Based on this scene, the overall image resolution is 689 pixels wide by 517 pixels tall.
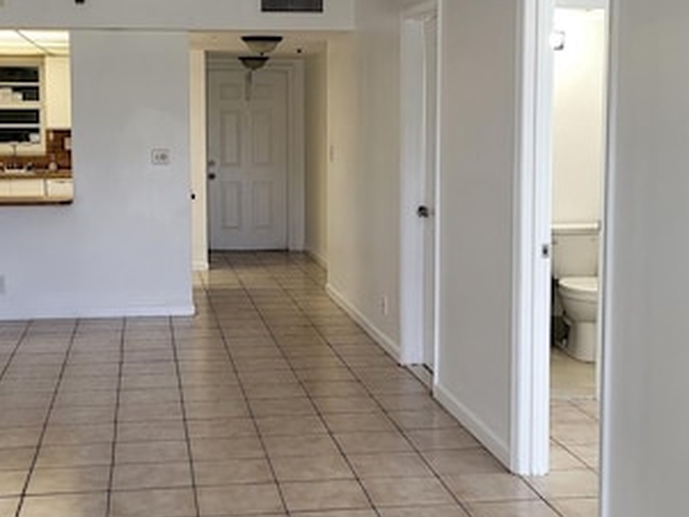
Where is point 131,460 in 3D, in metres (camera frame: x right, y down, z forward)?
(-0.83, 0.79, 3.91)

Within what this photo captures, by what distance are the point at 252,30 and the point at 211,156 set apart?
4.12 meters

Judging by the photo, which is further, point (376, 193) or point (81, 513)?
point (376, 193)

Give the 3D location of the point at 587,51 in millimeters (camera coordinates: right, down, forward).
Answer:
(1364, -1168, 5682)

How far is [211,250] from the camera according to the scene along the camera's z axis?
35.3 feet

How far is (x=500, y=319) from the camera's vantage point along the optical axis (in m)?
3.94

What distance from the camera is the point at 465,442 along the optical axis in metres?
4.19

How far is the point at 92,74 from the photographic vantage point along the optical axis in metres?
6.63

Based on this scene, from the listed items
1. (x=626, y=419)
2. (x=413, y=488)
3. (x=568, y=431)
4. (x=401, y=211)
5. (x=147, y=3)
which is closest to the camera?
(x=626, y=419)

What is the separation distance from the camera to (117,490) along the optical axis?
11.8 ft

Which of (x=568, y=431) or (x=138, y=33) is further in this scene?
(x=138, y=33)

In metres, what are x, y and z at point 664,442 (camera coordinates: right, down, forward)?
(0.85, 0.49, 2.70)

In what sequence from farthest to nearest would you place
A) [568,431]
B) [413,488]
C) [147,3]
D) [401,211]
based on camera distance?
[147,3], [401,211], [568,431], [413,488]

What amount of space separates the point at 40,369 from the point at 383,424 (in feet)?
6.80

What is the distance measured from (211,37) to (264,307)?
7.19 ft

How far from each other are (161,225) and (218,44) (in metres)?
2.22

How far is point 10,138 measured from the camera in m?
9.37

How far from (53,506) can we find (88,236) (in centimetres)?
363

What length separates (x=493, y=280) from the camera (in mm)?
4006

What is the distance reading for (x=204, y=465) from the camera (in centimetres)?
386

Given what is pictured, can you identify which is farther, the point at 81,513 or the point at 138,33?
the point at 138,33

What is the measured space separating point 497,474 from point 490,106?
1421mm

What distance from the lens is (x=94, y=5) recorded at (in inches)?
250
